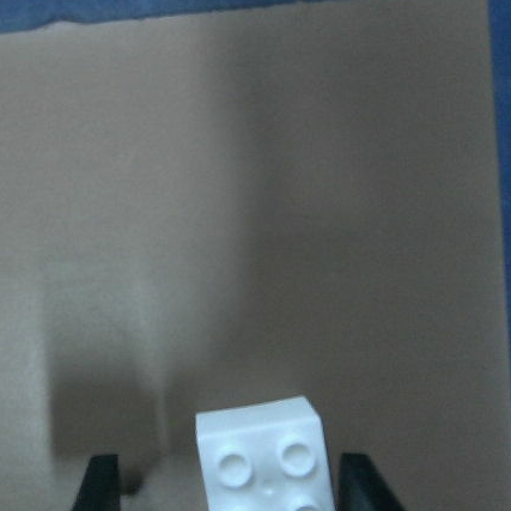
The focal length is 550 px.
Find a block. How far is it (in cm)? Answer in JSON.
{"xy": [263, 450], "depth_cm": 14.9}
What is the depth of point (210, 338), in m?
0.167
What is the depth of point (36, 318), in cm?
16.8
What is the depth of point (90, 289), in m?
0.167
